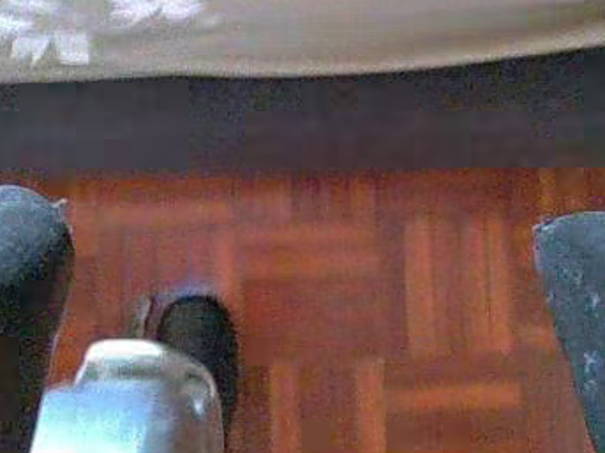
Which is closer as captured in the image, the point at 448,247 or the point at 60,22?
the point at 60,22

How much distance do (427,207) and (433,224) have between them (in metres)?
0.02

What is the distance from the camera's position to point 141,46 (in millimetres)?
341

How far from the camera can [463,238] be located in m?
0.68

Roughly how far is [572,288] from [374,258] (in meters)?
0.58

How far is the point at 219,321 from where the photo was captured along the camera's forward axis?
2.135ft

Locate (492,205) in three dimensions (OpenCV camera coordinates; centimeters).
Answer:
(18.1, -2.0, 67.6)

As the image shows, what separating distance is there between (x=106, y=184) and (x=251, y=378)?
0.23 metres

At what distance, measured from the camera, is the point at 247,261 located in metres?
0.67

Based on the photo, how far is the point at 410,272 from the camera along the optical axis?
0.68 meters

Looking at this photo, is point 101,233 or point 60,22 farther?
point 101,233

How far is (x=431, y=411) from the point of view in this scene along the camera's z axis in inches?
26.82

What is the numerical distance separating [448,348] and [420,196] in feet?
0.48

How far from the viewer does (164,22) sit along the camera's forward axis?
1.040 feet

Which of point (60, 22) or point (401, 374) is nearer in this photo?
point (60, 22)

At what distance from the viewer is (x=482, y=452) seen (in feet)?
2.24

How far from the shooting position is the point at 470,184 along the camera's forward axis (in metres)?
0.67

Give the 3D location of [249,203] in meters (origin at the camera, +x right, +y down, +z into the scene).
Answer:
(-0.050, -0.022, 0.664)

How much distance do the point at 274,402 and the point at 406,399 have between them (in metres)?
0.12

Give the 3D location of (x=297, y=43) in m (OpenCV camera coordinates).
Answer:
(-0.003, -0.091, 0.348)

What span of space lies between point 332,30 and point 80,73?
0.455 ft
